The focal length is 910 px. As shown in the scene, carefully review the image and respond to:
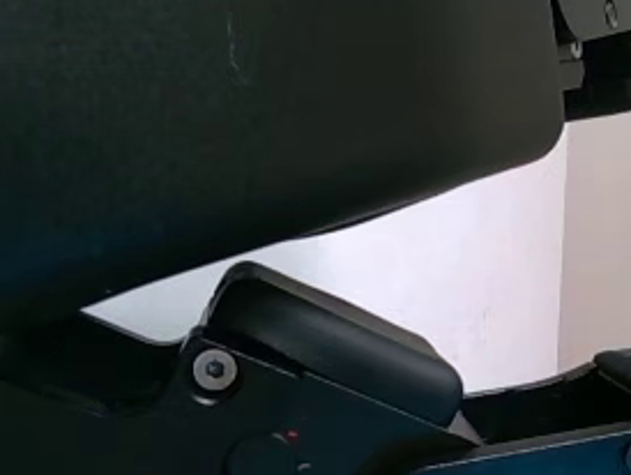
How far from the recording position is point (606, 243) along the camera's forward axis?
0.673m

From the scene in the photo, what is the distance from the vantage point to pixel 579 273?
2.253 feet

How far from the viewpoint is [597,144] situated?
0.661 m

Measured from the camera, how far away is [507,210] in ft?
1.642

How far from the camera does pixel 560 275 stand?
0.667 meters
